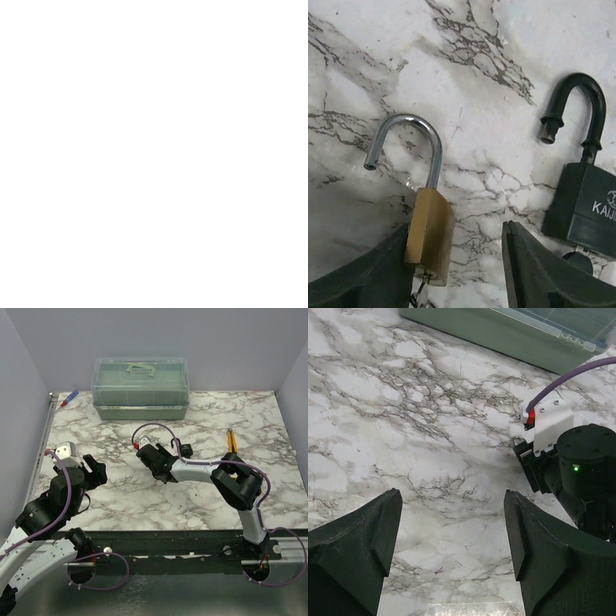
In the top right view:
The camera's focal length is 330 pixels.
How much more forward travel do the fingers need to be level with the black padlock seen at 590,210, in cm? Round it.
3

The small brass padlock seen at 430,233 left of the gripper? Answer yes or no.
Yes

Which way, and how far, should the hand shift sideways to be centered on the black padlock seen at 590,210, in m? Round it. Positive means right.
0.07

